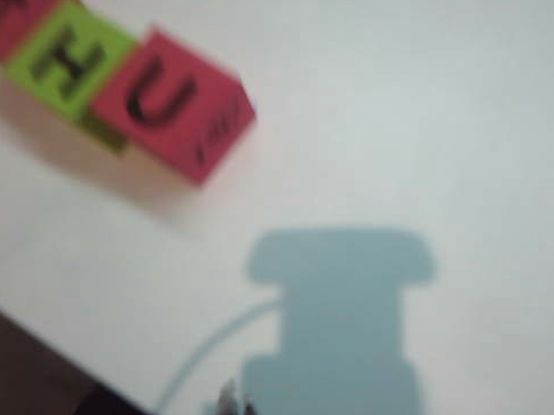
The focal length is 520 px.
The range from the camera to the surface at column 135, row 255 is 0.266 m.
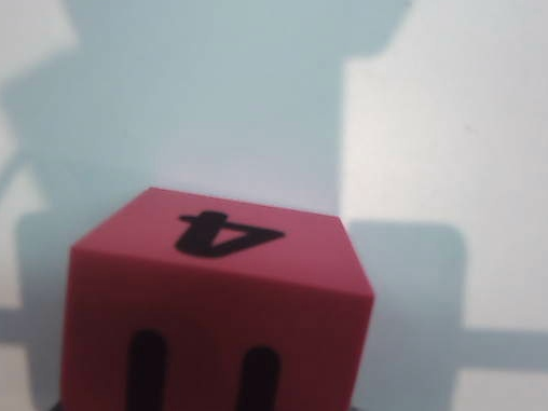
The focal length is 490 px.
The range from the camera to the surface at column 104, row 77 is 0.128 m.
